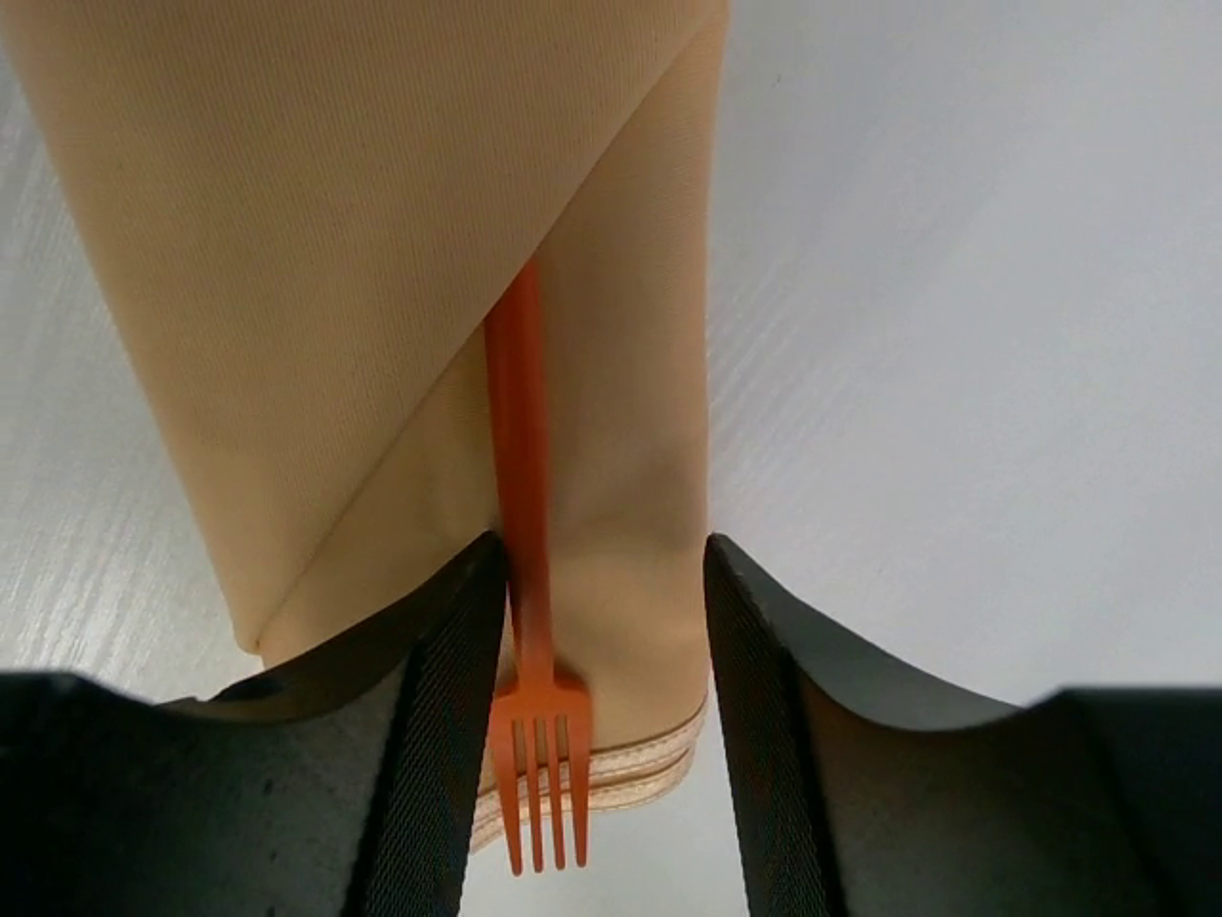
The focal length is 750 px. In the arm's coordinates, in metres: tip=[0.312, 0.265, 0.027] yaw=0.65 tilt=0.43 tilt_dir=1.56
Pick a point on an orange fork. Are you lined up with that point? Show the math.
Orange fork: pixel (514, 440)
Going straight down, the gripper lands at: (595, 538)
Offset right in the image ≈ -0.015 m
Offset up in the image ≈ 0.025 m
Image right, in the arm's axes = (cos(yaw), sin(yaw)) = (cos(0.65), sin(0.65)) = (0.796, 0.605)
Image up, in the arm's axes = (-sin(yaw), cos(yaw)) = (-0.605, 0.796)
Move = offset right · image right + offset up · image up = -0.015 · (0.796, 0.605) + 0.025 · (-0.605, 0.796) = (-0.027, 0.011) m
New position = tip + move = (0.312, 0.265) + (-0.027, 0.011) = (0.285, 0.276) m
Length of the move = √((-0.027)² + 0.011²) = 0.029 m
Lined up (within 0.02 m)? 0.029 ≥ 0.02, so no
